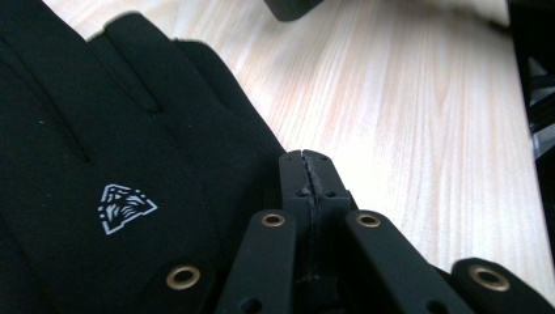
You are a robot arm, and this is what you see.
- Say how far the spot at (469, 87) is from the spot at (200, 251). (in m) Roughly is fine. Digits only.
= 0.21
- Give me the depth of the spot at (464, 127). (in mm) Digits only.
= 177
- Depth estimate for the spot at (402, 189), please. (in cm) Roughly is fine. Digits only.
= 14
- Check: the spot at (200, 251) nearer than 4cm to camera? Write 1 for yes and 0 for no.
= 0
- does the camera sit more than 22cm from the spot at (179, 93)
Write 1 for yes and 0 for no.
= 0
